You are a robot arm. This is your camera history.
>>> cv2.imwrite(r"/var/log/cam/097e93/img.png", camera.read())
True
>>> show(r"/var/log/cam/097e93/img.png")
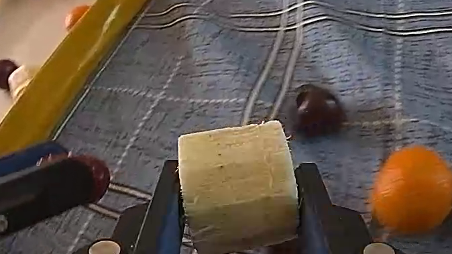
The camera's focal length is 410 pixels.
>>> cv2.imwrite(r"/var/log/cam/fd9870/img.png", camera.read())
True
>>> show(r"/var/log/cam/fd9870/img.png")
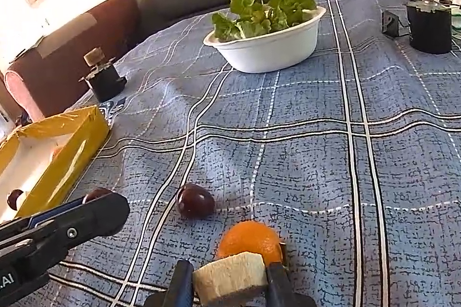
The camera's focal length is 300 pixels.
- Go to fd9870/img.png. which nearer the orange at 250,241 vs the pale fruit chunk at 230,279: The pale fruit chunk.
